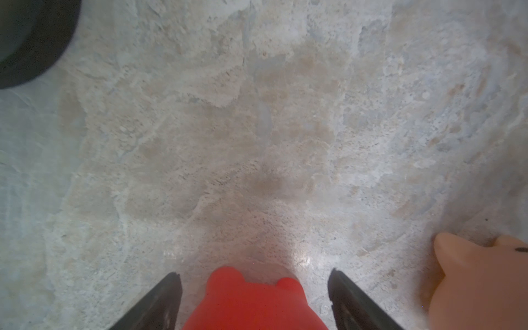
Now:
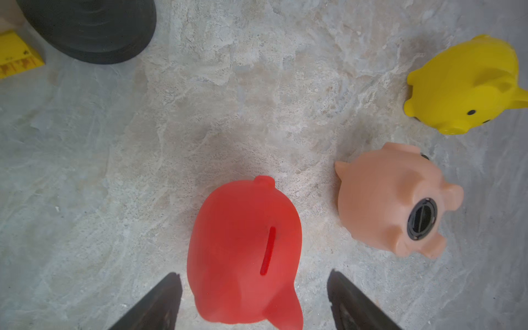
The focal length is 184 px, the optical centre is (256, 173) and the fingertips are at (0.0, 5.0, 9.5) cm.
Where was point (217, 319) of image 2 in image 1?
out of view
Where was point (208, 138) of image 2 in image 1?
[203, 208]
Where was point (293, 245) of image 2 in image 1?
out of view
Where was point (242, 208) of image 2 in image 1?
out of view
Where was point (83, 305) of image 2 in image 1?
out of view
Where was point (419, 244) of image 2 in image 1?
out of view
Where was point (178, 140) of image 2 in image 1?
[152, 215]
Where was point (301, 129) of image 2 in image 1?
[380, 179]
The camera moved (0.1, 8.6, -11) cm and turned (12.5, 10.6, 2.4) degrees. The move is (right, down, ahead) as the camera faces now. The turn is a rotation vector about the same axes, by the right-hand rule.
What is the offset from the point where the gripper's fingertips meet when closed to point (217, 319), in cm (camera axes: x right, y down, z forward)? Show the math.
Same point in image 1: out of view, so can't triangulate
Estimated depth ≈ 12.4 cm
Right of the camera ≈ -2.5 cm
Down from the camera ≈ 9.2 cm
From the fingertips = (right, down, depth) - fingertips = (-2.5, 9.2, 12.4) - (0.0, 5.0, 9.5) = (-2.5, 4.2, 2.9) cm
If I closed now, would that point be between the fingertips? no
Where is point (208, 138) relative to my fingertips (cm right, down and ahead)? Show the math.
Same point in image 1: (203, 208)
Lens distortion: small
With the camera's turn undone = (203, 208) rotated by (-12.5, -10.6, -2.4) degrees = (160, 260)
Parallax in y = 260 - 138 = 122 px
Pixels from centre = 260 - 173 = 87 px
Depth = (focal length × move down - pixels from centre × move ahead) / parallax = (184 × 8.6 - 87 × (-11)) / 122 = (1582.4 - (-957)) / 122 = 2539.4 / 122 = 20.8 cm
Right of the camera ≈ -5.3 cm
Down from the camera ≈ -3.6 cm
From the fingertips = (right, down, depth) - fingertips = (-5.3, -3.6, 20.8) - (0.0, 5.0, 9.5) = (-5.3, -8.6, 11.3) cm
If I closed now, would that point be between the fingertips? no
